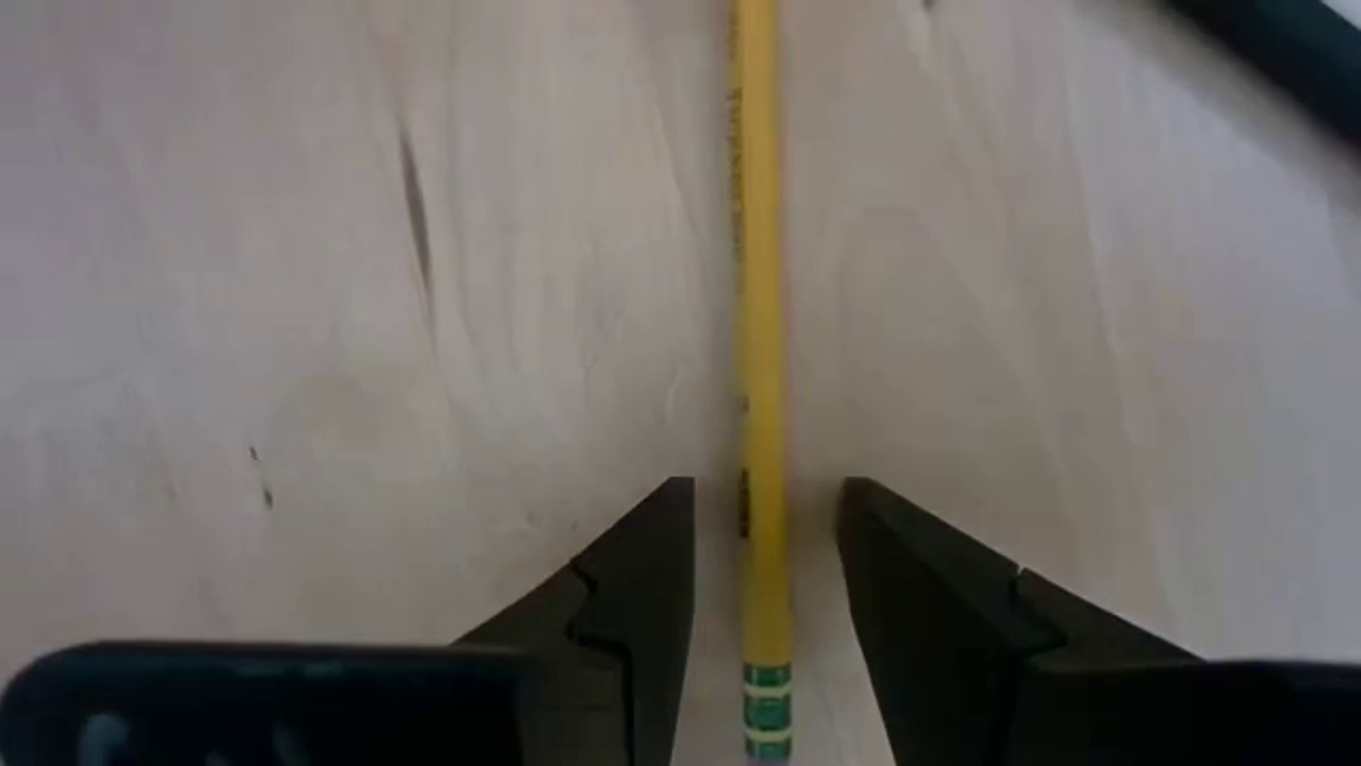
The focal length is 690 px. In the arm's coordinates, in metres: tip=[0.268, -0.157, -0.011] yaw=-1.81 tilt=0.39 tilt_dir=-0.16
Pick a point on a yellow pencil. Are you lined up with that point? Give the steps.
Yellow pencil: at (755, 320)
Where the gripper would land: (750, 509)
Error right in the image: about 0.000 m
Error up in the image: about 0.029 m
Image right, in the arm's axes = (cos(yaw), sin(yaw)) = (cos(-1.81), sin(-1.81)) = (-0.237, -0.972)
Image up, in the arm's axes = (-sin(yaw), cos(yaw)) = (0.972, -0.237)
Move = error right * image right + error up * image up = 0.000 * (-0.237, -0.972) + 0.029 * (0.972, -0.237) = (0.028, -0.007) m
Goal = tip + move = (0.268, -0.157) + (0.028, -0.007) = (0.296, -0.164) m
Distance to move = sqrt(0.028^2 + (-0.007)^2) = 0.029 m
Lined up (within 0.02 m)? 0.029 >= 0.02, so no
